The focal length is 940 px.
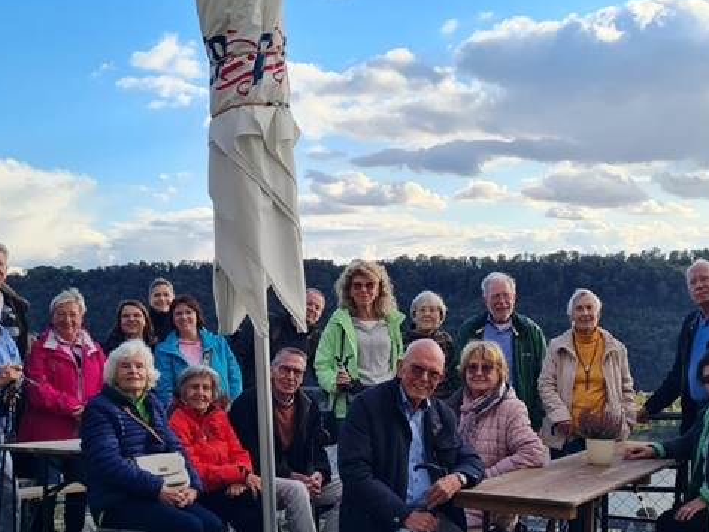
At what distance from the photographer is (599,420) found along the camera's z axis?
5428 mm

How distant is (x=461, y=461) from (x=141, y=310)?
274 cm

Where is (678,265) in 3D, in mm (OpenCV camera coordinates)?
(3466, -4, 10001)

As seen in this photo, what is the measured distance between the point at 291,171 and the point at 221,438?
1.53 meters

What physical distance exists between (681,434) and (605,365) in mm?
590

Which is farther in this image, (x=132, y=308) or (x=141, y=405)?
(x=132, y=308)

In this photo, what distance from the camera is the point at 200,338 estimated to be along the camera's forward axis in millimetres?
6042

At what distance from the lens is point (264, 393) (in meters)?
4.24

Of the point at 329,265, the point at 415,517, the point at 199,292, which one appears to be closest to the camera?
the point at 415,517

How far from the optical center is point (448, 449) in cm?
433

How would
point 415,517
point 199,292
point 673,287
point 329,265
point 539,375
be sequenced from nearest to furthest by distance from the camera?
point 415,517, point 539,375, point 199,292, point 673,287, point 329,265

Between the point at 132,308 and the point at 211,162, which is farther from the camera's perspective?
the point at 132,308

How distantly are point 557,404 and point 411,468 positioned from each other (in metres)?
1.55

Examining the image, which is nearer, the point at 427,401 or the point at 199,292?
the point at 427,401

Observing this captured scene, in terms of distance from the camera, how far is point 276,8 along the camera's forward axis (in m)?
4.29

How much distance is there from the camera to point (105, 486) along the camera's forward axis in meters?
4.52

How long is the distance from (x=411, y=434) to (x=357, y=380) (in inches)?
54.1

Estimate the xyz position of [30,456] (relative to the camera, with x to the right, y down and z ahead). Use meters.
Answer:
(-2.05, 1.21, 5.97)

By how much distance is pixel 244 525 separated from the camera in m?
4.81

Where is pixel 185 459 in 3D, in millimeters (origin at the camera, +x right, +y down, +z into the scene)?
(-846, 972, 4694)

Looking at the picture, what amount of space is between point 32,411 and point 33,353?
343mm

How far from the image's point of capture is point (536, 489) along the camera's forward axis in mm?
3982

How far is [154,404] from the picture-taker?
16.2 ft
